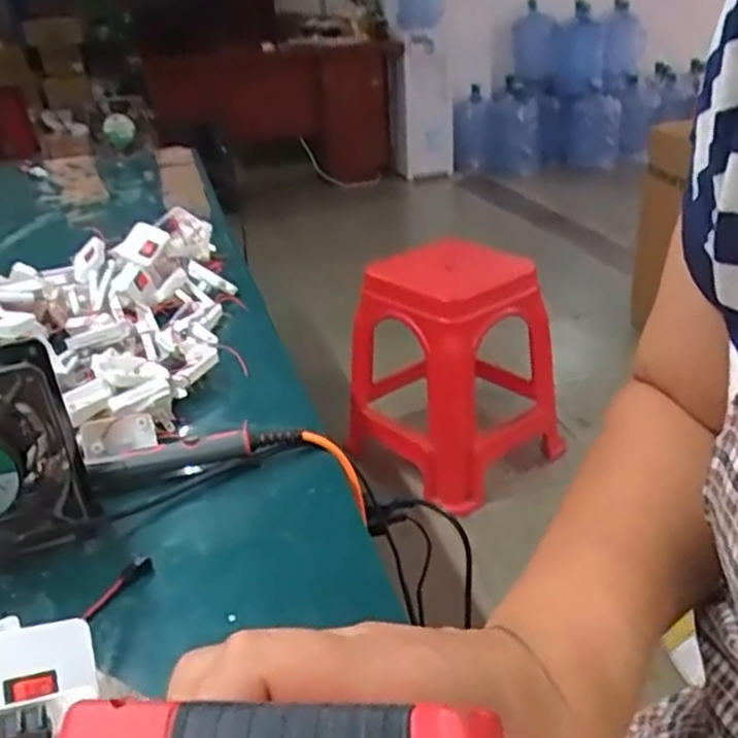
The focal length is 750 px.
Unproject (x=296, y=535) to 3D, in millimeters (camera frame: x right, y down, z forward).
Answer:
(-43, 99, 446)

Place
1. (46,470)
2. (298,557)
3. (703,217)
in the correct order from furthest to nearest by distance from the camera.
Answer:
(46,470) → (298,557) → (703,217)

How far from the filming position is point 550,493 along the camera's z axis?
66.33 inches

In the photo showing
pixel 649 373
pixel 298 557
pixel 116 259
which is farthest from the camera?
pixel 116 259

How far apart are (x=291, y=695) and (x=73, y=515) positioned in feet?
1.042

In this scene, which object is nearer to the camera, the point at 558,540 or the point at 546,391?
the point at 558,540

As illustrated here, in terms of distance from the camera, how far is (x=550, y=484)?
1697mm

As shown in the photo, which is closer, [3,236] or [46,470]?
[46,470]

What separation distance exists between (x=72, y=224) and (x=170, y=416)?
2.400 feet

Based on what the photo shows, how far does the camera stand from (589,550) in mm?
286

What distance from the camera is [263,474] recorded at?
502mm

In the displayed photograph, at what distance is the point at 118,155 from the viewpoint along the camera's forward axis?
1.446m

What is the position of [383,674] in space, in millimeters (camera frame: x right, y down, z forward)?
(4, 76, 186)

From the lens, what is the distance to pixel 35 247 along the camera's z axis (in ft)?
3.613

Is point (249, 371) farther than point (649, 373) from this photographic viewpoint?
Yes

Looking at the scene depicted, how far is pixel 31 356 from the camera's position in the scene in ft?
1.420

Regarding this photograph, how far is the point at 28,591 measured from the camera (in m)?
0.416

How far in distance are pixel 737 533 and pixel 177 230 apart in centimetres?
68.8

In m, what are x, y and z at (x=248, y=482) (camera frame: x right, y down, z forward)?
(-0.079, 0.075, 0.495)

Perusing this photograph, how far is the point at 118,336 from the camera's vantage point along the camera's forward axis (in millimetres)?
631

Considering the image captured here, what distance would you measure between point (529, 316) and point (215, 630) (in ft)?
4.167

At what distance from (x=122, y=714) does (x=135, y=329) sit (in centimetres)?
54.9

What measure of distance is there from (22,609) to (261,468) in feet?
0.540
